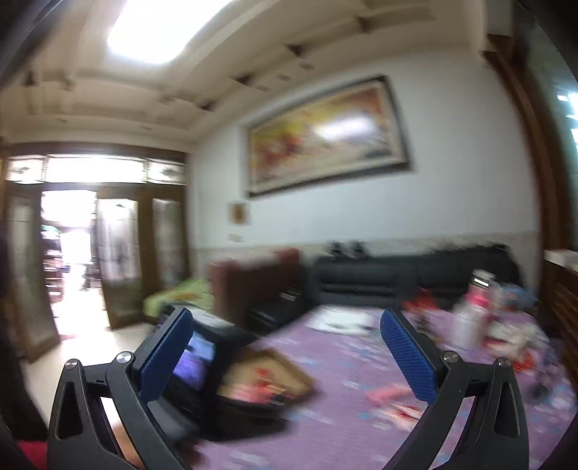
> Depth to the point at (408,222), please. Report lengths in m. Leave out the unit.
1.648
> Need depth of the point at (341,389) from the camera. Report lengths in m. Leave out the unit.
0.397
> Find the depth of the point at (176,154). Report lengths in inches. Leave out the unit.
126.2
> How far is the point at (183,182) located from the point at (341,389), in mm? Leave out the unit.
3739
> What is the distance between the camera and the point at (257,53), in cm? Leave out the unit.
165.8
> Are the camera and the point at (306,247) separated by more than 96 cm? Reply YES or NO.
YES
